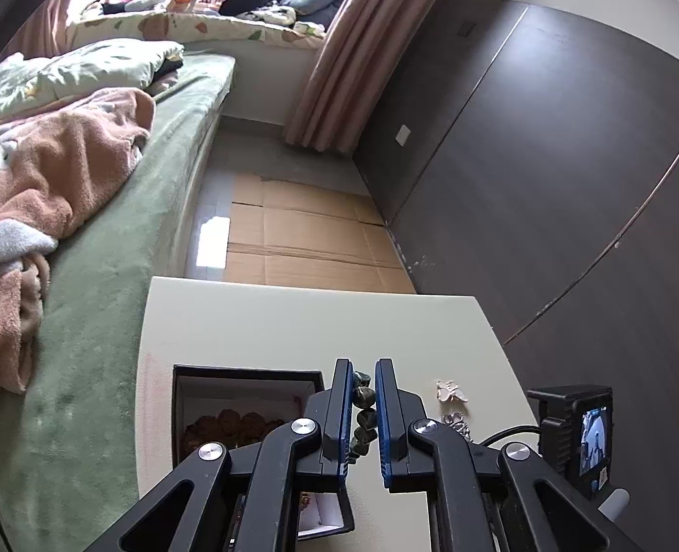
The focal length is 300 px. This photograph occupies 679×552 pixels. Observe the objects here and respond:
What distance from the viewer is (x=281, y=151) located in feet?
4.874

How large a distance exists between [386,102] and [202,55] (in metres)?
0.972

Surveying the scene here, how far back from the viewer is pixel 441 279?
977 mm

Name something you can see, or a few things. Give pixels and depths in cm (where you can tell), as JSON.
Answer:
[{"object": "dark wardrobe", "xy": [579, 169], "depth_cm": 52.8}, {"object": "green cover", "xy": [115, 253], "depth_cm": 25.6}, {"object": "dark green bead bracelet", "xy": [364, 414]}, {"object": "open black jewelry box", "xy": [246, 381], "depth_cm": 18.8}, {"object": "brown bead bracelet", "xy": [232, 427]}]

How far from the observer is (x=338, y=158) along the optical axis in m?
1.667

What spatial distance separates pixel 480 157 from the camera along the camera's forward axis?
84.4 cm

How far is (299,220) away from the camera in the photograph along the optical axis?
1.147 metres

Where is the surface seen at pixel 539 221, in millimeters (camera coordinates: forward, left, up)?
(644, -512, 147)

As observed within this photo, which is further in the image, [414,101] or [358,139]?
[358,139]

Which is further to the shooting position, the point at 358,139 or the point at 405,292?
the point at 358,139

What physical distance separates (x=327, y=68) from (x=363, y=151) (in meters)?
0.547

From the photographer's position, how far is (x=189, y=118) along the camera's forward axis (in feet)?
1.733

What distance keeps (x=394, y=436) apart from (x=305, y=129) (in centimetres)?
159.7

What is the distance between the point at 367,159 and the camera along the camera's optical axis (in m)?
1.565

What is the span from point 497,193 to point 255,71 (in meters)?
1.290

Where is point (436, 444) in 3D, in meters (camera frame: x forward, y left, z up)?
(0.068, -0.025, -0.045)

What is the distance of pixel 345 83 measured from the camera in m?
1.263

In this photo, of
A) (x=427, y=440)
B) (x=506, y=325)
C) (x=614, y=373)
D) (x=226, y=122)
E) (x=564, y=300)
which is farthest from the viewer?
(x=226, y=122)
